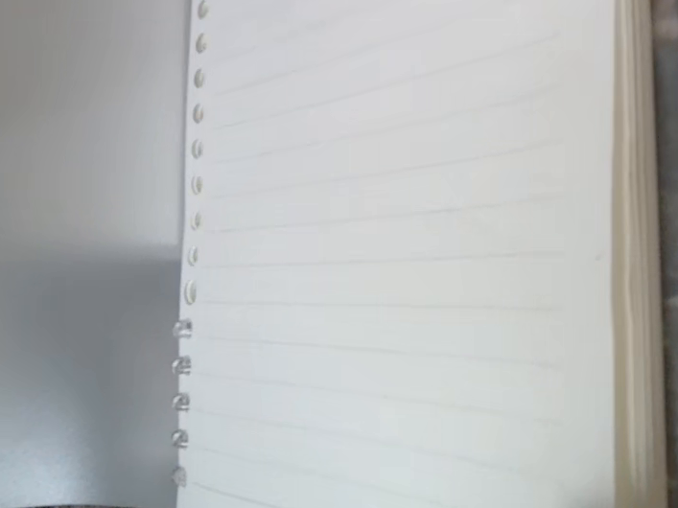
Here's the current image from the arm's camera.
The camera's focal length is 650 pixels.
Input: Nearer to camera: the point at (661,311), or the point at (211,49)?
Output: The point at (661,311), it seems.
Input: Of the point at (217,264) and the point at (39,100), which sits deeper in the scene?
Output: I think the point at (39,100).
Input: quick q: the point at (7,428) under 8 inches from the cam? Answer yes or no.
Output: no
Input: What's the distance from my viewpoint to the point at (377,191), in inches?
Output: About 5.8 inches.
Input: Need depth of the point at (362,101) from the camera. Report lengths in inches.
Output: 6.1 inches, roughly.
